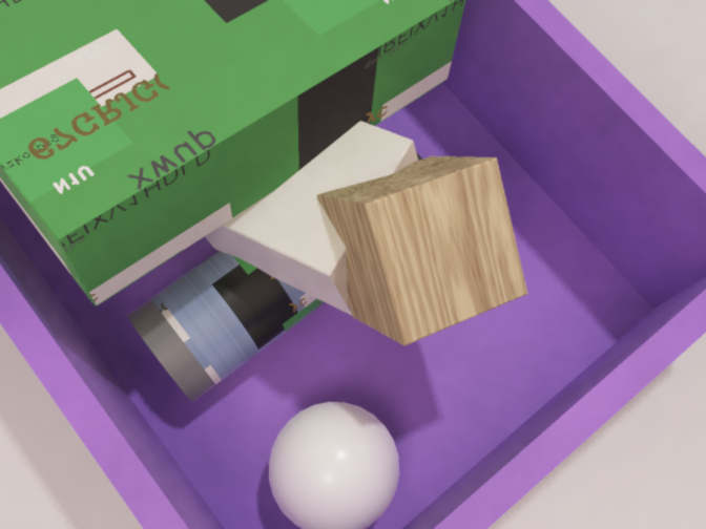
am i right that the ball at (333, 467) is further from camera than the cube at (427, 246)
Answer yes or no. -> yes
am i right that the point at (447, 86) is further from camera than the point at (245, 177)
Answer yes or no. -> yes
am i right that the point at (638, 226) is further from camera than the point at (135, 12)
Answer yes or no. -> yes
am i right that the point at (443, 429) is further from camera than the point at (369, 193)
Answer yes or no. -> yes
